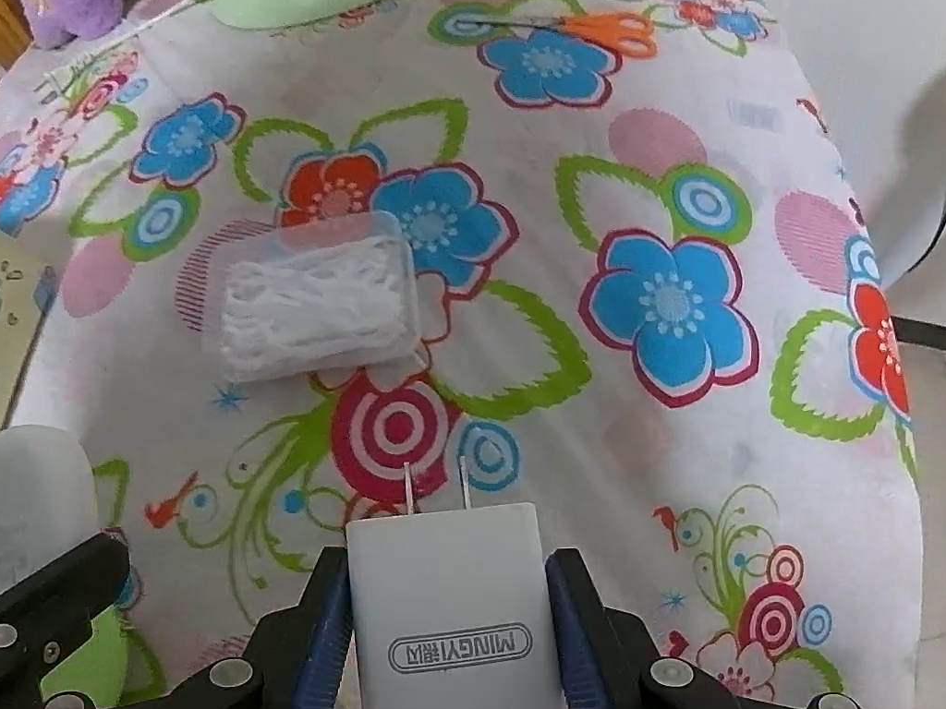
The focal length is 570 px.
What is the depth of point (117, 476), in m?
0.225
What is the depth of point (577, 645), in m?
0.087
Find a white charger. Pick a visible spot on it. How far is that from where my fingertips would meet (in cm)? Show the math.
Where the fingertips would meet: pixel (454, 578), depth ≈ 12.9 cm
White charger: pixel (451, 607), depth ≈ 10.4 cm
Forward = object depth - fingertip depth = 10.4 - 12.9 = -2.5 cm
Right of the fingertips ≈ -0.1 cm
Down from the fingertips ≈ -0.1 cm
Total distance = sqrt(forward^2 + right^2 + down^2) = sqrt((-2.5)^2 + (-0.1)^2 + (-0.1)^2) = 2.5 cm
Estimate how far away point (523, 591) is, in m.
0.105
